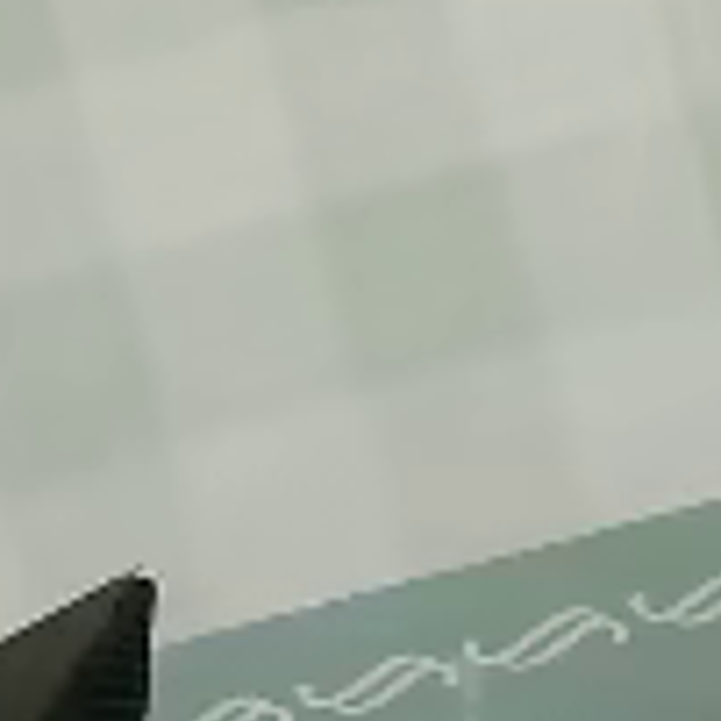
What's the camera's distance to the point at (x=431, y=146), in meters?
0.339
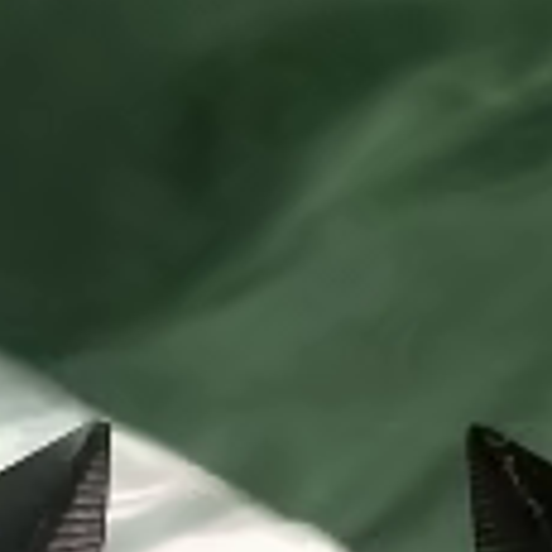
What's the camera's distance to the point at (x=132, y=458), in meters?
0.197
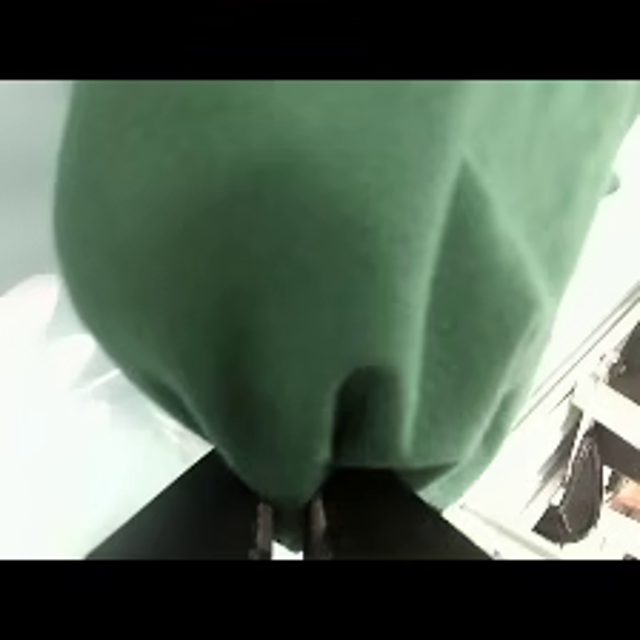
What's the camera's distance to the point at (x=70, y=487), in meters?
0.175
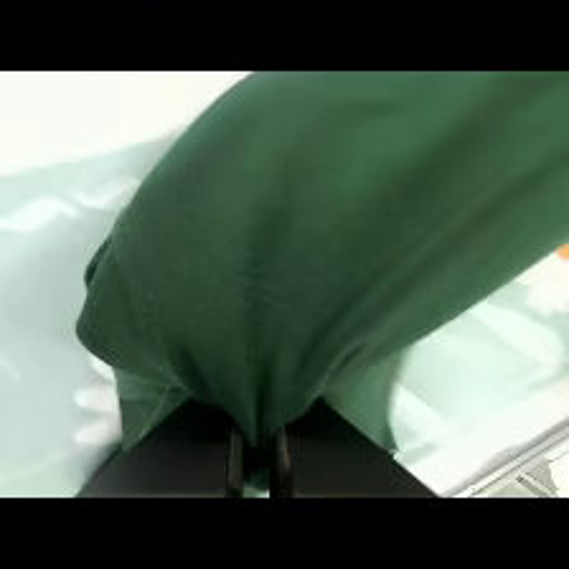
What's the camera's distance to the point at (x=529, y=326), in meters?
0.454
